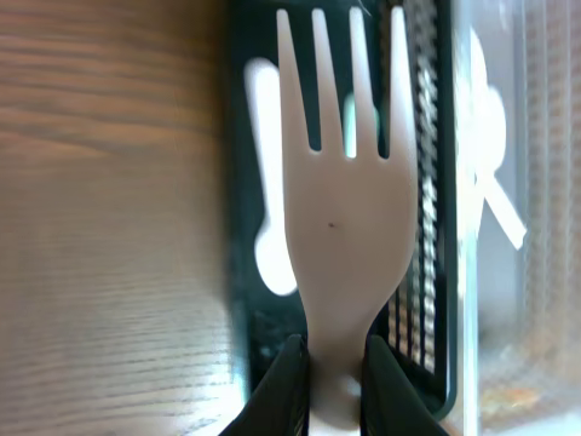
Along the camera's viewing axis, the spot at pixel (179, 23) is 10.4in out.
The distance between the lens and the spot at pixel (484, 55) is 12.1in.
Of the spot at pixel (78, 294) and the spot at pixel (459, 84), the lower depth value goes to the spot at pixel (459, 84).
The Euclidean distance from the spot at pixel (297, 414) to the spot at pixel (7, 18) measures 11.3in.
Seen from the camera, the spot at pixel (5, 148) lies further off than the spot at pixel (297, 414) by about 7.2in.
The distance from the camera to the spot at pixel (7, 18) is 9.7in.
